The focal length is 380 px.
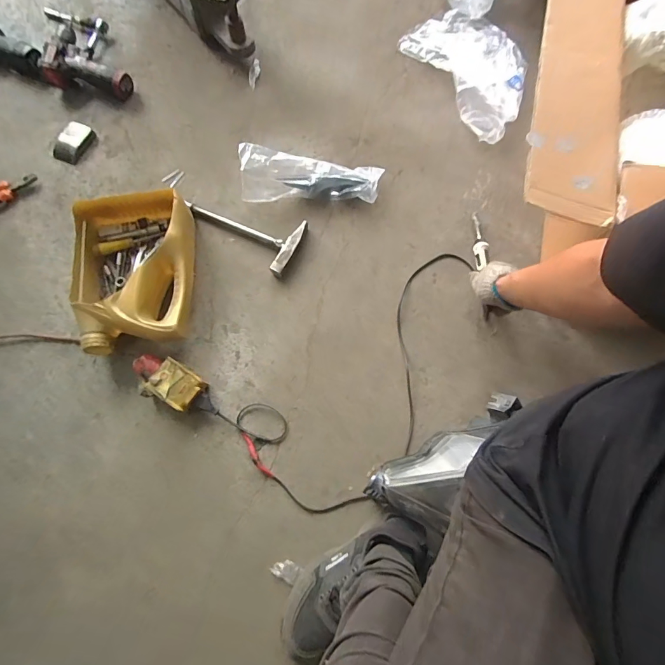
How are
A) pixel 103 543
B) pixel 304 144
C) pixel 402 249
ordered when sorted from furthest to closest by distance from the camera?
pixel 304 144
pixel 402 249
pixel 103 543

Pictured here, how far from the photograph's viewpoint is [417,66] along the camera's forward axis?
0.928 metres

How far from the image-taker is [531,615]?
0.266 metres

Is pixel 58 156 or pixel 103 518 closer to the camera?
pixel 103 518

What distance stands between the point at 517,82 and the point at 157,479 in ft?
3.572

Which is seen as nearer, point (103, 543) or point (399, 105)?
point (103, 543)

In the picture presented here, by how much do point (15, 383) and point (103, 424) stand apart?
0.613 ft

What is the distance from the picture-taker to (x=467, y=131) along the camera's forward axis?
2.826ft

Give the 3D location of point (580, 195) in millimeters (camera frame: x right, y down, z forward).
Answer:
(351, -194, 543)

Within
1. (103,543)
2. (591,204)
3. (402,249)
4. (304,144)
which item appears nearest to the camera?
(591,204)

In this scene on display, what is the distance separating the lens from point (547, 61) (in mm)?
600

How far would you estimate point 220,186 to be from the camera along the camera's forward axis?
32.54 inches

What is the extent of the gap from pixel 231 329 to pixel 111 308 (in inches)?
8.03

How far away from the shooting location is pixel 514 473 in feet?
1.070

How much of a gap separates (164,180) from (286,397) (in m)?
0.540

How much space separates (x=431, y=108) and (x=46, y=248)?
0.893 m

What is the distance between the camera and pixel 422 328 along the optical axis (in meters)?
0.731

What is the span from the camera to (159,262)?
0.680 m

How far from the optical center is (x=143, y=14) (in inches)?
39.20

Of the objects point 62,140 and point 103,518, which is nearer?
point 103,518

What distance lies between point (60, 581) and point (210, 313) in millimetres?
491

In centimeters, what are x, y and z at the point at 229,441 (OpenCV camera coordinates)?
(-18.0, 19.0, 66.8)

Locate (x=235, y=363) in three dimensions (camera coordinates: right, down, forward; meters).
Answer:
(-0.180, 0.057, 0.713)
